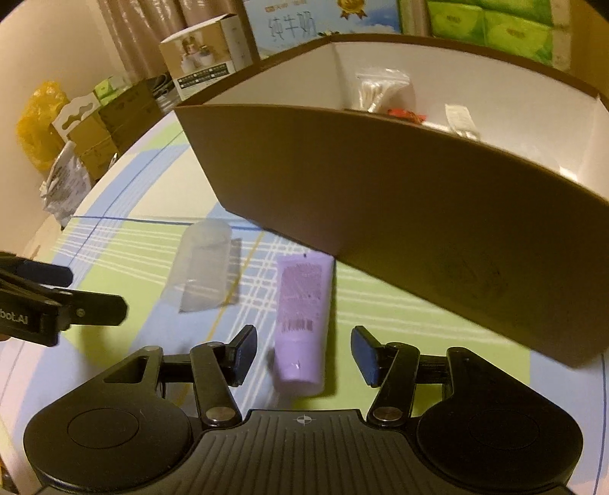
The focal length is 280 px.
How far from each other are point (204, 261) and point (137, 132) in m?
1.178

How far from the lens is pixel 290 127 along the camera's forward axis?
0.135 meters

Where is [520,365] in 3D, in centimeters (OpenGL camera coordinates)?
(13.8, -6.4, -13.4)

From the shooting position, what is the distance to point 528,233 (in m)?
0.090

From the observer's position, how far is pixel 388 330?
174 mm

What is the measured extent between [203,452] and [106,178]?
0.575m

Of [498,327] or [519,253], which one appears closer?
[519,253]

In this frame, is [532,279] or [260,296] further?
[260,296]

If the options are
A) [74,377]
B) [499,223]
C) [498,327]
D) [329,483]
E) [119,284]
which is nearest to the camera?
[329,483]

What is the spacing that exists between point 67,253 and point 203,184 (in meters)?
0.250

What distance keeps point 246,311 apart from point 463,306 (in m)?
0.150

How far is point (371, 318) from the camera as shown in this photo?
181 mm

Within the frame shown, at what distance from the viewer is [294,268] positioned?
7.16 inches

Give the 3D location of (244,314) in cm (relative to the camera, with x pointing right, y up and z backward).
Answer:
(-4.3, -3.7, -20.4)

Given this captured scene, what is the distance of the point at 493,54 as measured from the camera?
0.184 m

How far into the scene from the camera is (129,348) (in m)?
0.203

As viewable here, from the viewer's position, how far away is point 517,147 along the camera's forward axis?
0.220 meters
